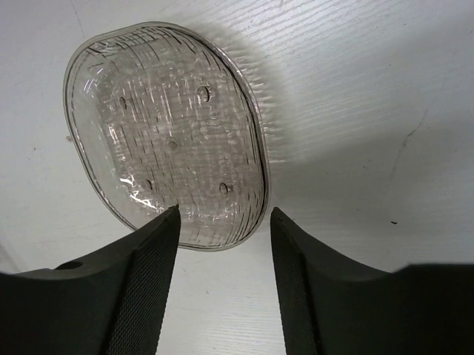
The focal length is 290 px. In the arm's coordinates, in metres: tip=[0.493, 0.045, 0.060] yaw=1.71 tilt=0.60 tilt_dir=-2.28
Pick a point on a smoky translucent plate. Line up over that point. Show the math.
Smoky translucent plate: at (161, 110)
Spot straight below the gripper: (256, 180)
Offset right in the picture ~ -0.068 m
Offset up in the picture ~ 0.039 m
Picture right, in the arm's axes = (cos(yaw), sin(yaw)) = (cos(1.71), sin(1.71)) = (-0.139, 0.990)
Picture up, in the arm's axes = (-sin(yaw), cos(yaw)) = (-0.990, -0.139)
Move = offset right * picture right + offset up * picture up = -0.068 * (-0.139, 0.990) + 0.039 * (-0.990, -0.139) = (-0.029, -0.073) m
New position = tip + move = (0.493, 0.045) + (-0.029, -0.073) = (0.464, -0.028) m
Length of the move = sqrt((-0.029)**2 + (-0.073)**2) = 0.079 m
Lined up to begin with (within 0.02 m)? 0.079 >= 0.02, so no
